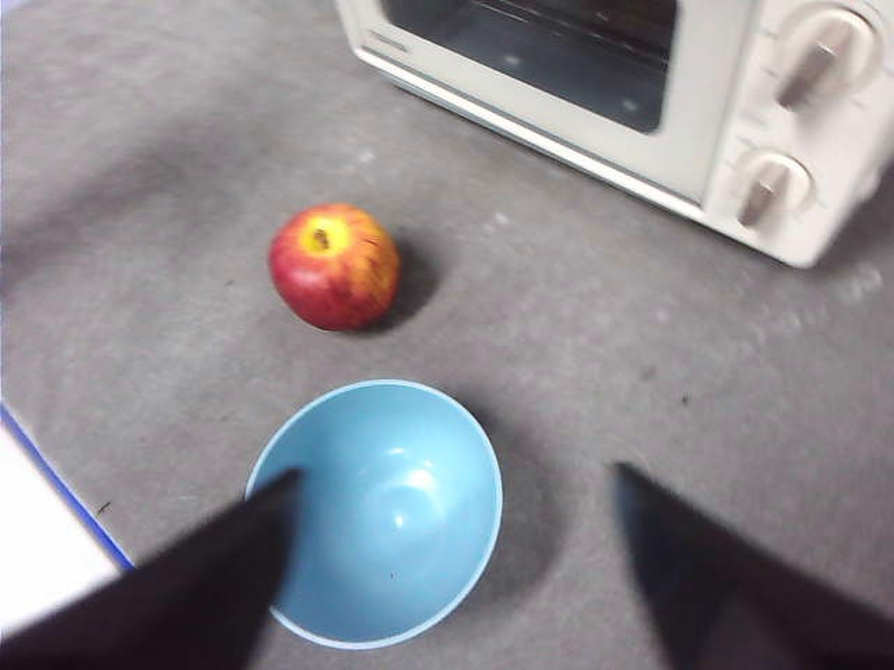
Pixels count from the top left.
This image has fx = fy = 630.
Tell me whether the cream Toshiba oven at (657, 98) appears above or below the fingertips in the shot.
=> Above.
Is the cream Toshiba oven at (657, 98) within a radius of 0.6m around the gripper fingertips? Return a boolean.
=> True
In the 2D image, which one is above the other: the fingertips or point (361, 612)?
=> The fingertips.
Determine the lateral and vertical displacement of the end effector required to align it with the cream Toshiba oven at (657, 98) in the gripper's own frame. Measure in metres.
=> 0.10m to the right and 0.07m up.
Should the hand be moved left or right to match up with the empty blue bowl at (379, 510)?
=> Left.
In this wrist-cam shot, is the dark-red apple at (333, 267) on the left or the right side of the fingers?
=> Left.
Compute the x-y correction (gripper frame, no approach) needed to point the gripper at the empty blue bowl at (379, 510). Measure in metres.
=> 0.04m to the left and 0.14m down.
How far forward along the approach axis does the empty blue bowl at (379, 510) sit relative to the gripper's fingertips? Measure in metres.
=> 0.17m.
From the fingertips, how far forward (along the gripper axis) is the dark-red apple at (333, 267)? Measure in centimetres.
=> 23cm.
